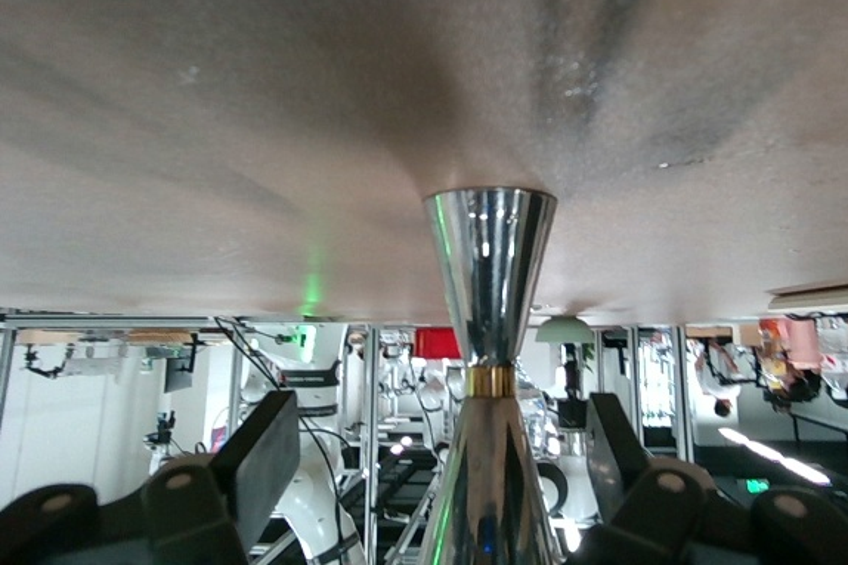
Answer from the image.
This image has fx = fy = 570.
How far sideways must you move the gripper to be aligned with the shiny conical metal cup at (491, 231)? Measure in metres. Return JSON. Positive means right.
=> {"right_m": 0.014}
